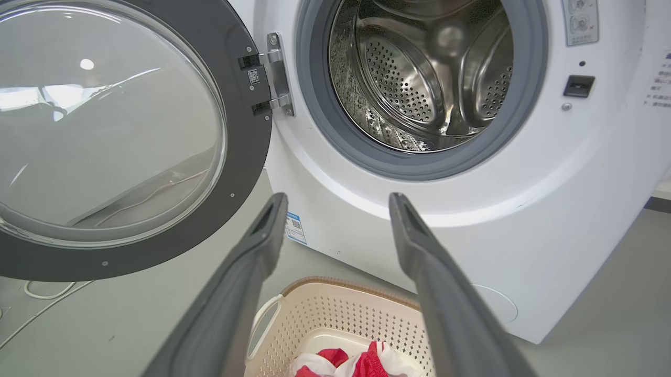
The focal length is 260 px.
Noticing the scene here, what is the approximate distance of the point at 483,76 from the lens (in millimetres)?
615

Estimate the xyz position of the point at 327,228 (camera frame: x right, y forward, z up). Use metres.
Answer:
(-0.012, 0.615, -0.099)

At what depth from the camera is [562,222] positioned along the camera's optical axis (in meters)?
0.32

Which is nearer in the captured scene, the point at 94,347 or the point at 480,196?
the point at 480,196

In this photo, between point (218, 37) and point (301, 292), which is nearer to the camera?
point (218, 37)

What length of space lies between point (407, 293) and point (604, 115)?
472 millimetres

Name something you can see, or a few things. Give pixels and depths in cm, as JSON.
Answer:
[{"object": "pale sticker", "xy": [580, 21], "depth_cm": 23.2}, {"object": "small QR sticker", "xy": [253, 77], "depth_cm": 41.9}, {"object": "dark latch socket", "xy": [579, 85], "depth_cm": 25.7}]

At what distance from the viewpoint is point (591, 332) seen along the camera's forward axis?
49.0 centimetres

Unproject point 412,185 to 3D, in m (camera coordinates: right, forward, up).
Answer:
(0.135, 0.440, 0.002)

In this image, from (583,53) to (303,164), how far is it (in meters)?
0.43

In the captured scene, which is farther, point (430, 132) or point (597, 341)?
point (430, 132)

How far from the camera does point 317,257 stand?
729mm

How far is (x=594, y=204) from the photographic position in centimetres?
29.2

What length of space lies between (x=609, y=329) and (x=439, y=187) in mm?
488

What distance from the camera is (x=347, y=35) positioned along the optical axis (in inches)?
27.81

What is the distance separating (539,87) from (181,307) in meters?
0.82

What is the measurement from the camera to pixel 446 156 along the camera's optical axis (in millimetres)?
386

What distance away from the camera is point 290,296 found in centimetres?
48.1
